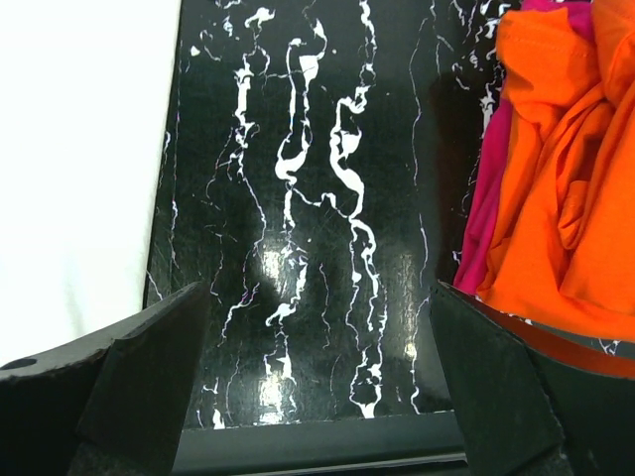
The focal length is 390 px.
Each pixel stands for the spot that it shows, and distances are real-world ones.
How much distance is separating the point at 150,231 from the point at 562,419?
9.48 inches

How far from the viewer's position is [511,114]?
277 mm

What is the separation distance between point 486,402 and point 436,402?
0.21 metres

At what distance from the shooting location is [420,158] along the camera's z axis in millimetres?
295

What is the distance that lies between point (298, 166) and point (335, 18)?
11.5 centimetres

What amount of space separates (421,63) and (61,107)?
0.823 ft

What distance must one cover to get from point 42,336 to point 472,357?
9.65 inches

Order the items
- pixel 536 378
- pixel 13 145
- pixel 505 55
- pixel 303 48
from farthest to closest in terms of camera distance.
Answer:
1. pixel 303 48
2. pixel 505 55
3. pixel 13 145
4. pixel 536 378

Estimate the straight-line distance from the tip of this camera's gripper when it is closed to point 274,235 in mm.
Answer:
128

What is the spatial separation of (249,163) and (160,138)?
2.34 inches

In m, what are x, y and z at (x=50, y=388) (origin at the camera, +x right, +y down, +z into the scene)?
(-0.045, 0.024, 0.064)

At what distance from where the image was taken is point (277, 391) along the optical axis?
268 mm

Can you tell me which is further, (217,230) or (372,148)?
(372,148)

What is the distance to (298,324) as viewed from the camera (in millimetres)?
272

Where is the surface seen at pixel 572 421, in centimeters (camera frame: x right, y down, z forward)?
(4.3, 3.1, 6.6)

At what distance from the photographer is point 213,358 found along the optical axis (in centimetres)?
26.0

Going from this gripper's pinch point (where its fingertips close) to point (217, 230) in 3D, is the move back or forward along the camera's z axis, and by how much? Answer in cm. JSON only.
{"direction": "forward", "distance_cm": 11.5}

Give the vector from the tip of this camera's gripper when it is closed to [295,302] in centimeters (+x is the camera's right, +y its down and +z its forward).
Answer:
(-1.7, 2.3, 12.3)

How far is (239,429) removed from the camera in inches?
10.37

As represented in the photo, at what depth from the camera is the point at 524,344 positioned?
86 mm

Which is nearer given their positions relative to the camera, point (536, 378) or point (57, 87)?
point (536, 378)

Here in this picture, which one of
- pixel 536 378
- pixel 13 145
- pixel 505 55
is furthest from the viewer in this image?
pixel 505 55

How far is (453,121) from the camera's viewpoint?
11.86 inches

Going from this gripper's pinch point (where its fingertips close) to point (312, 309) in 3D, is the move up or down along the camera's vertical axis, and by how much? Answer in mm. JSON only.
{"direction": "down", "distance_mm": 28}

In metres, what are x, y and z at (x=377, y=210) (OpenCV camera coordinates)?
(0.041, -0.023, 0.286)

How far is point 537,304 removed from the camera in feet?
0.84
